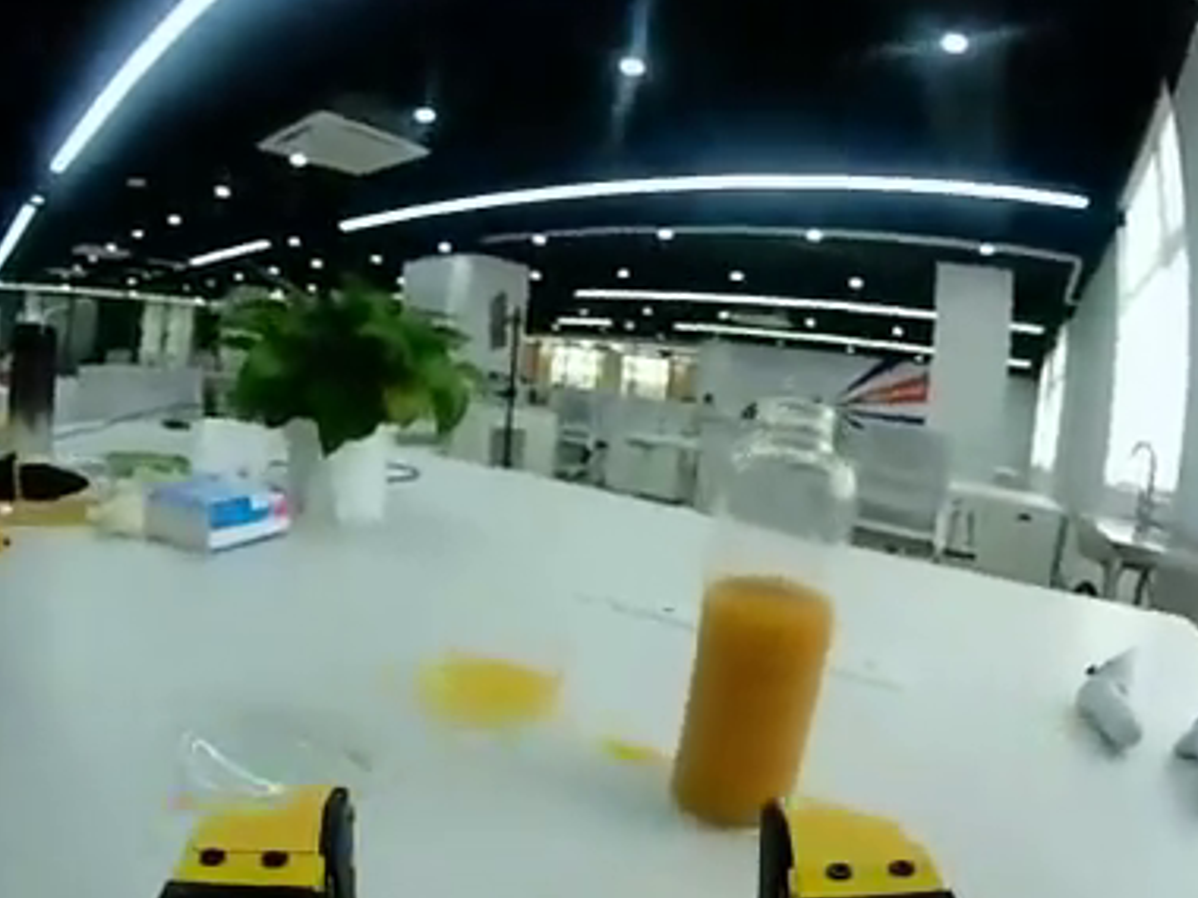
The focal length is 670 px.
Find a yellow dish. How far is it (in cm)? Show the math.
Position in the image: (487, 691)
Edges: (421, 683), (555, 702)
Apparent size = sqrt((555 - 421)^2 + (702 - 683)^2) = 135 px
Physical size: about 8.9 cm
Distance from the camera = focal length * physical size / apparent size = 670 * 8.9 / 135 = 44.2 cm
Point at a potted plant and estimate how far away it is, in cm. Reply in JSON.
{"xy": [345, 379], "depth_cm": 76.2}
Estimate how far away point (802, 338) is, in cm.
504.0
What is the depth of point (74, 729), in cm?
26.3
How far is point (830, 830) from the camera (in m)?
0.087
